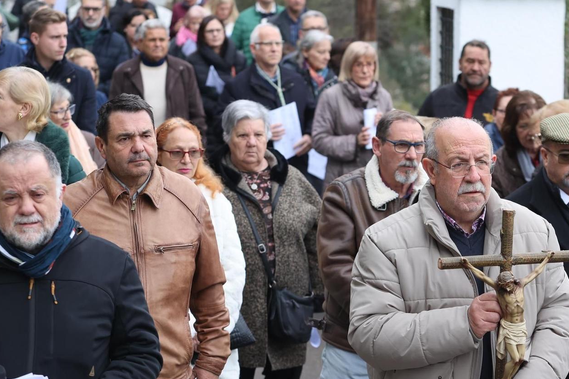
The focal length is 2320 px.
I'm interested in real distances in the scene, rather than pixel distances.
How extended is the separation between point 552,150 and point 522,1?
12741mm

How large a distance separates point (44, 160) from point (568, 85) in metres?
20.2

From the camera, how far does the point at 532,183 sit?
1024cm

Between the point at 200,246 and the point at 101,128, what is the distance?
623mm

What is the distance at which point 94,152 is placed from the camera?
15.0 metres

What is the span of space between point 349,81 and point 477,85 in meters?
0.96

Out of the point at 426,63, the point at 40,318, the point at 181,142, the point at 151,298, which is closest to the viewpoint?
the point at 40,318

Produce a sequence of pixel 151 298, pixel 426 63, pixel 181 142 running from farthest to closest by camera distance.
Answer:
pixel 426 63
pixel 181 142
pixel 151 298

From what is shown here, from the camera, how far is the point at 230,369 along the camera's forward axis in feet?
36.1

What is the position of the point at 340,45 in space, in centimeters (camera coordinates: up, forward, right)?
(127, 2041, 50)

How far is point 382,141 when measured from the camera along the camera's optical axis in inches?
408

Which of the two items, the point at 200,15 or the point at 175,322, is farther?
the point at 200,15

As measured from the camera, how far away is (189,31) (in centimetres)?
2452

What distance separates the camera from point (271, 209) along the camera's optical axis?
1212 cm

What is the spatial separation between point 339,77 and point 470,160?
930cm

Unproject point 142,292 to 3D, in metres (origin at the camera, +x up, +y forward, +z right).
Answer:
(-0.33, 7.50, -0.46)

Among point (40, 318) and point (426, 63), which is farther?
point (426, 63)

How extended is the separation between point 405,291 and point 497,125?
275 inches

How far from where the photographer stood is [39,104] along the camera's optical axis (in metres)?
10.6

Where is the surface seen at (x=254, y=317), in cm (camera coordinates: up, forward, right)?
(-67, 1208, -16)

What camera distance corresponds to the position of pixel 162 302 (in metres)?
8.68

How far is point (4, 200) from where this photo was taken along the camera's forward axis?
703 cm

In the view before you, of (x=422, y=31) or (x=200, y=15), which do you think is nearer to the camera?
(x=200, y=15)
